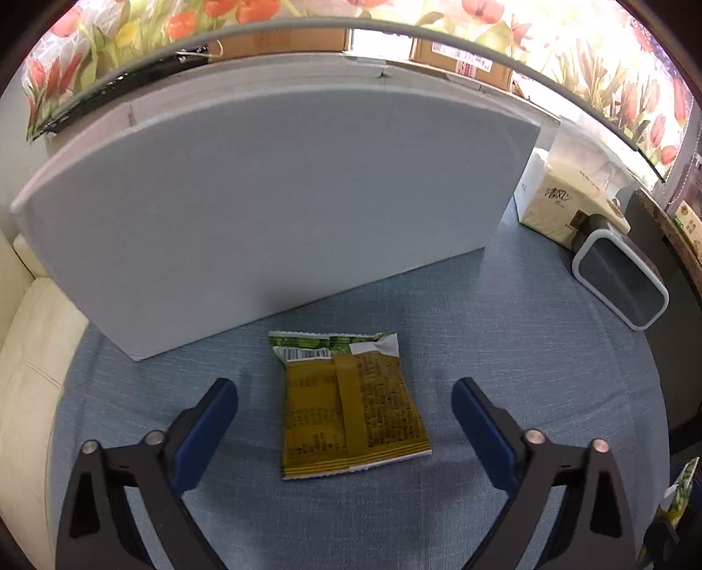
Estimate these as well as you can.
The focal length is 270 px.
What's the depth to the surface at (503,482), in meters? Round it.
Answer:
0.06 m, roughly.
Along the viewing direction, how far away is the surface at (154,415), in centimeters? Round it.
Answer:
It's about 11 cm away.
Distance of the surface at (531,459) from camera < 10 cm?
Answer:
yes
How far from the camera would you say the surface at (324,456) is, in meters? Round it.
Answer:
It's 0.11 m away.
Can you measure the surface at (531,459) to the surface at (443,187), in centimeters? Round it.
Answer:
13 cm or so.
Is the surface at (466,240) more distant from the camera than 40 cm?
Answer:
no
